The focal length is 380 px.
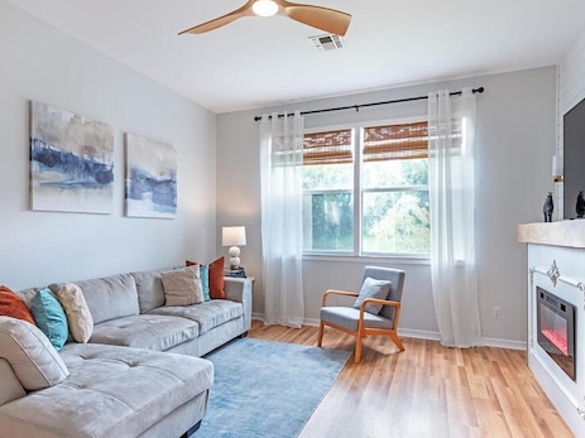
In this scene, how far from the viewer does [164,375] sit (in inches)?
77.6

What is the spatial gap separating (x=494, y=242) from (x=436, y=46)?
204 cm

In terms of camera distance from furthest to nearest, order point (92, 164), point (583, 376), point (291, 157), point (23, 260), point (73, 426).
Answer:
point (291, 157) > point (92, 164) > point (23, 260) > point (583, 376) > point (73, 426)

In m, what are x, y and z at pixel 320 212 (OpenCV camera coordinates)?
(0.35, -0.08, 4.76)

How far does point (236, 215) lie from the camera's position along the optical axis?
5.11 metres

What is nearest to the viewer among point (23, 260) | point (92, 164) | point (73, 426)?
point (73, 426)

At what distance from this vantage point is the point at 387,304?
3535 mm

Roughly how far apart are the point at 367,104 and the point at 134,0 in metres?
2.68

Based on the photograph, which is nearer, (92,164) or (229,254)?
(92,164)

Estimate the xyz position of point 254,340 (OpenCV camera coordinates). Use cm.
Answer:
(-40, 130, 401)

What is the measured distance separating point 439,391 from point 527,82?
3138 millimetres

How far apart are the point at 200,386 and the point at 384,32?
9.68 feet

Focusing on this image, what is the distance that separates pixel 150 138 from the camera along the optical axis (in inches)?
161

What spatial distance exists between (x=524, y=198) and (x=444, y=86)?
4.78ft

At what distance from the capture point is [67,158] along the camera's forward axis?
3146 millimetres

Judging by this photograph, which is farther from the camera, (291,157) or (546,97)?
(291,157)

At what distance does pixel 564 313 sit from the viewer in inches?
93.4

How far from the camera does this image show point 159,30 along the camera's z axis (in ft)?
10.1

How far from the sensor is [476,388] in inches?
112

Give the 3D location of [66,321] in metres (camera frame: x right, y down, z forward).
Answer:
(-1.53, 0.70, 2.54)

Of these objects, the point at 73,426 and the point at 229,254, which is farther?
the point at 229,254

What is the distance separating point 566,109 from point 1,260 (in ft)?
16.0

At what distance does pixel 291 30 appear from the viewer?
3078mm
